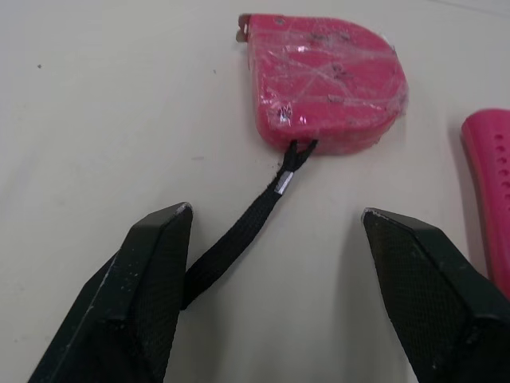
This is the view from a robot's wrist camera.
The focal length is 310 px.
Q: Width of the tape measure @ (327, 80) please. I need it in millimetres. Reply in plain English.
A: The tape measure @ (327, 80) has a width of 56 mm.
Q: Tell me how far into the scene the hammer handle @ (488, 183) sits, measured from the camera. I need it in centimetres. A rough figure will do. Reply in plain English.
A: The camera is separated from the hammer handle @ (488, 183) by 10 cm.
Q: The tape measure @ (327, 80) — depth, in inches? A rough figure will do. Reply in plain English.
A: The tape measure @ (327, 80) appears at a camera distance of 4 in.
